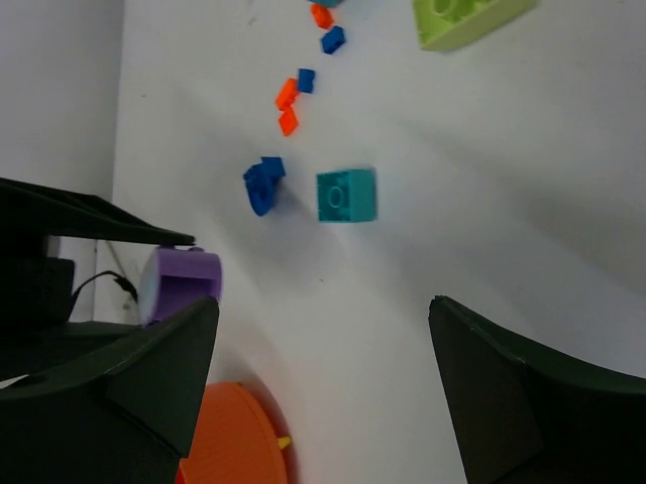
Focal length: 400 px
(1) If you stretched a string from pixel (259, 19) straight to pixel (74, 136), how long would it be?
Solution: Around 546 mm.
(2) Please tell me the depth of pixel (105, 166) as seen from the camera.
Solution: I'd say 760 mm.
(3) I'd like the distance from the camera to pixel (293, 288).
Solution: It's roughly 323 mm from the lens.
(4) distance camera pixel (247, 182)
Solution: Around 328 mm.
(5) How far is pixel (432, 462) located from pixel (293, 288)?
Solution: Straight line: 158 mm.
